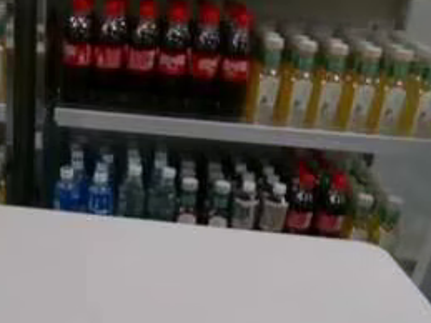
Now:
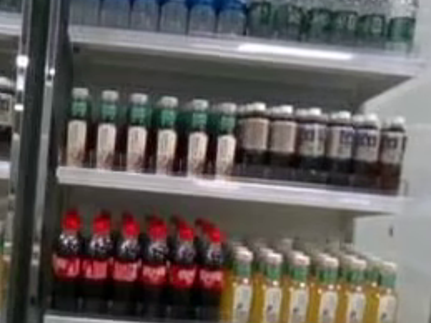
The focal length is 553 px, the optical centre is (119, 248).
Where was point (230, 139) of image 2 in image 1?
out of view
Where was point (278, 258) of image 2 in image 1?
[313, 47]
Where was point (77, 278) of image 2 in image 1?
[88, 68]
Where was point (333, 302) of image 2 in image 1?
[368, 97]
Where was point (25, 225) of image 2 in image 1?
[30, 5]
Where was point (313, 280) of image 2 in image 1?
[350, 73]
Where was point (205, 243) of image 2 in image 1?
[232, 28]
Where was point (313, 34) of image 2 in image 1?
out of view
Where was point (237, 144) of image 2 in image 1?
out of view
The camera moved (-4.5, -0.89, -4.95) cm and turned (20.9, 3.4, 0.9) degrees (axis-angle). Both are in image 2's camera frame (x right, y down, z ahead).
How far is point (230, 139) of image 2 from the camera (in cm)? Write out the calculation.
In image 1: out of view, so can't triangulate
Depth by eye ~ 134.1 cm
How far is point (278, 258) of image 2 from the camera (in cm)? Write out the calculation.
In image 1: (313, 47)
Lens distortion: small
Without the rotation = (313, 47) rotated by (-20.9, -3.4, -0.9) degrees = (265, 256)
Parallax in x = 265 - 278 = -13 px
Pixels from centre = 265 - 119 = 146 px
Depth = (focal length * move right - pixels from centre * move ahead) / parallax = (553 * (-4.5) - 146 * (-4.95)) / (-13) = (-2488.5 - (-722.7)) / (-13) = -1765.8 / (-13) = 135.8 cm
